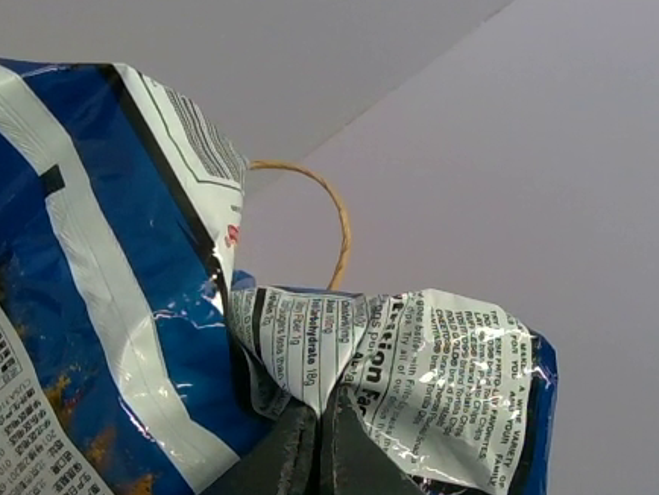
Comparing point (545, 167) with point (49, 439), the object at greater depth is point (545, 167).
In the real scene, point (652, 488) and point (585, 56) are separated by 41.7 centimetres, point to point.
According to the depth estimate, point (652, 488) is 52.2 centimetres from the camera.
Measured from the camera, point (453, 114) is 61.2 centimetres away.
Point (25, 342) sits 13.3 centimetres from the camera.
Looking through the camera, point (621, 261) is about 54.4 centimetres away.
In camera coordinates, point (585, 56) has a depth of 57.2 centimetres.
